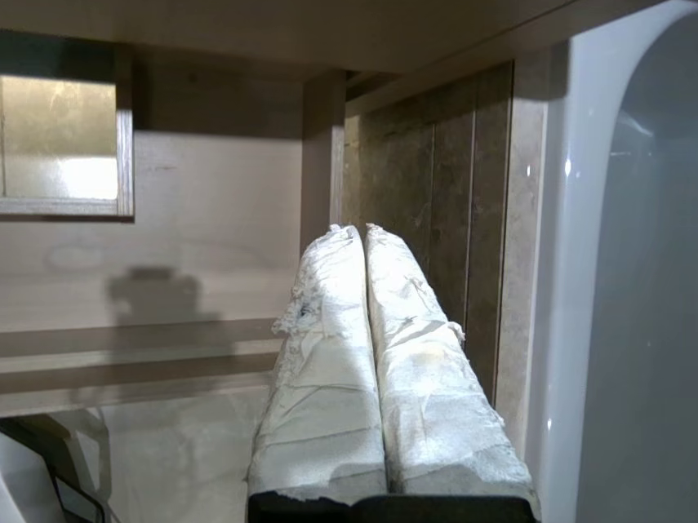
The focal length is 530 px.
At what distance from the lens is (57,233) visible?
2.213 ft

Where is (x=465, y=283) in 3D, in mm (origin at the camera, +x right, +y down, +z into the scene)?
(139, 27, 644)

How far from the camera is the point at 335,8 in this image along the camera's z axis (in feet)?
1.32

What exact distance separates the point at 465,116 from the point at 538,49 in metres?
0.13

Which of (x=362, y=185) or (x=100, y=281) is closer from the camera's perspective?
(x=100, y=281)

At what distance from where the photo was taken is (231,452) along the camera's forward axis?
1.08m

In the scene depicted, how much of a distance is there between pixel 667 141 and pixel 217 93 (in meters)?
0.84

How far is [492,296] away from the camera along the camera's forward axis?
601mm

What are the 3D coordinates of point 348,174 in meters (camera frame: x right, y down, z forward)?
(-0.002, -0.154, 0.941)

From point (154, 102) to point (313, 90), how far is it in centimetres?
21.9

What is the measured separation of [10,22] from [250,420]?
2.772 feet

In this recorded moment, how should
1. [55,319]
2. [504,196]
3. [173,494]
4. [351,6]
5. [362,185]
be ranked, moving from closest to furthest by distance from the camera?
1. [351,6]
2. [504,196]
3. [55,319]
4. [362,185]
5. [173,494]

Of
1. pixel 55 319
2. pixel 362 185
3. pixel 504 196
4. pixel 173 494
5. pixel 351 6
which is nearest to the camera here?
pixel 351 6

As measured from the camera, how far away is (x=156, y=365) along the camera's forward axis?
0.62 meters

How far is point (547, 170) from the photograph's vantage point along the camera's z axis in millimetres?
586

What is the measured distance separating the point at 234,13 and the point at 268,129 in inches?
13.93

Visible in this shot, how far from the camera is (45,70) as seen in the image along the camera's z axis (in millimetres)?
679

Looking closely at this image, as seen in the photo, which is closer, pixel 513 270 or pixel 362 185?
pixel 513 270

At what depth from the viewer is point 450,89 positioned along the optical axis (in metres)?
0.66

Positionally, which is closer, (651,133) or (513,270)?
(513,270)

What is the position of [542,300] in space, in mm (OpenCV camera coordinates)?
(213, 44, 597)

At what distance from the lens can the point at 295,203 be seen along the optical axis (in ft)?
2.65

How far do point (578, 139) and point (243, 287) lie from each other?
0.48 m
